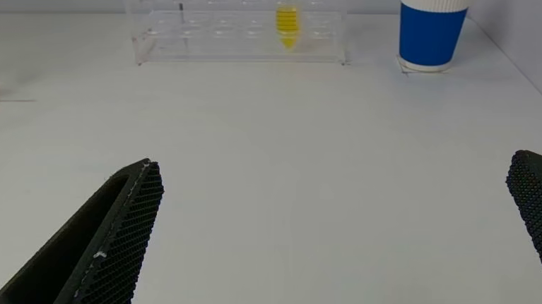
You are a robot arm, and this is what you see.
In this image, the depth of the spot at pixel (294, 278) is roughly 27 cm.
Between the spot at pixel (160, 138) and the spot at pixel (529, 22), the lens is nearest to the spot at pixel (160, 138).
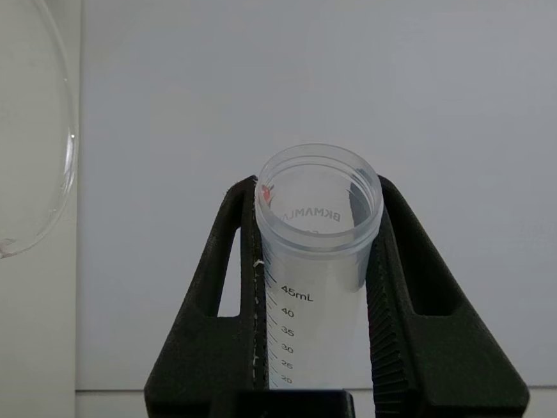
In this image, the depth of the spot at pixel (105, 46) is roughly 38 cm.
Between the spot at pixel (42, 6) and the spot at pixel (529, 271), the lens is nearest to the spot at pixel (42, 6).
